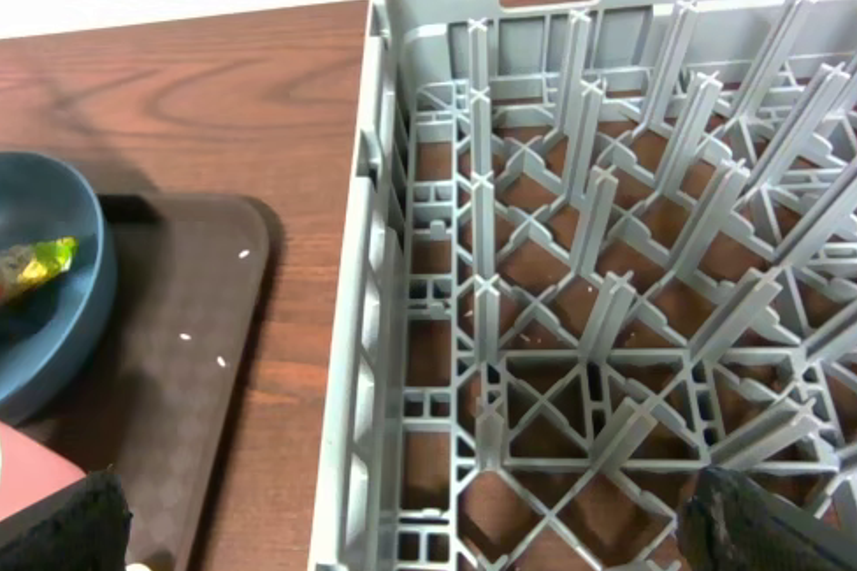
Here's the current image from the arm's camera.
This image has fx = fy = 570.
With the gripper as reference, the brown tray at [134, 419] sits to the left.
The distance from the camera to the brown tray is 0.324 m.
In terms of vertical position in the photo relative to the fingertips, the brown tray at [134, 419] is further up.
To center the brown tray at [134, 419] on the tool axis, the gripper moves 0.151 m to the left and 0.120 m down.
